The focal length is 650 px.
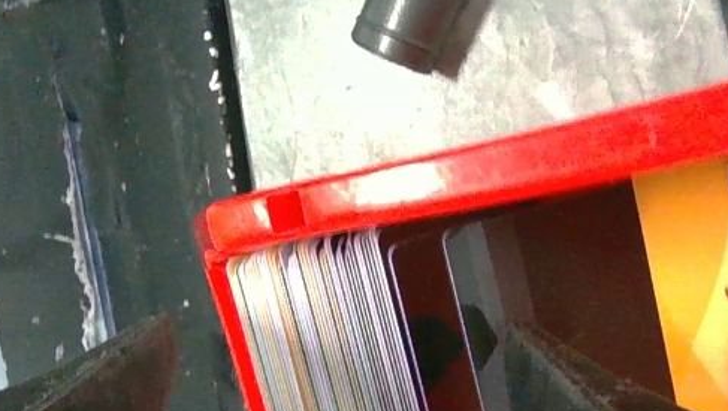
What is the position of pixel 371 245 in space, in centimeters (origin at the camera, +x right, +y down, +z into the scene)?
(0.2, 0.9, 13.8)

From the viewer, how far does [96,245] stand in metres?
0.23

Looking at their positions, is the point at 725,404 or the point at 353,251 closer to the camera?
the point at 353,251

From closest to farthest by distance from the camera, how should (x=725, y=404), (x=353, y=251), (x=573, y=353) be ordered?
(x=573, y=353) < (x=353, y=251) < (x=725, y=404)

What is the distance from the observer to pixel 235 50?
0.21m

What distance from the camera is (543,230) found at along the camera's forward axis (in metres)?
0.15

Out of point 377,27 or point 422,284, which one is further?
point 377,27

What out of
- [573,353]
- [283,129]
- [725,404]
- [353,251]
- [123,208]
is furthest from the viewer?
[123,208]

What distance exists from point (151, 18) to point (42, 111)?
0.183ft

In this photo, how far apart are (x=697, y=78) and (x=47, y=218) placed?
0.708 ft

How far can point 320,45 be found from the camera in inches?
7.75

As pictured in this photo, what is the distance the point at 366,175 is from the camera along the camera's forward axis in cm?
11.4

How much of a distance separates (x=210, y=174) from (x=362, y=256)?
94 millimetres

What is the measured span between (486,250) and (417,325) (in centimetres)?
2.4

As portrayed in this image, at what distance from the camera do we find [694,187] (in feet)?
0.53

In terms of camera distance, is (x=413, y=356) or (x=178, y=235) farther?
(x=178, y=235)

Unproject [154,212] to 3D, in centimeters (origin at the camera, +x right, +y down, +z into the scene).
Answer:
(-7.2, 0.3, 22.4)

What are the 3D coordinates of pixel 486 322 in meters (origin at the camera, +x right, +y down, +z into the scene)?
(0.028, 0.027, 0.149)

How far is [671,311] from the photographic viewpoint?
0.546ft

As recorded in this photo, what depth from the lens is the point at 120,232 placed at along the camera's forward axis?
230 millimetres

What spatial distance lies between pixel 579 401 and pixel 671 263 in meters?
0.09

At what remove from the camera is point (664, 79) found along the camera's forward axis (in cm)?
16.5

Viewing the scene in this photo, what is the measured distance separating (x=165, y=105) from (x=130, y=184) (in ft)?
0.10
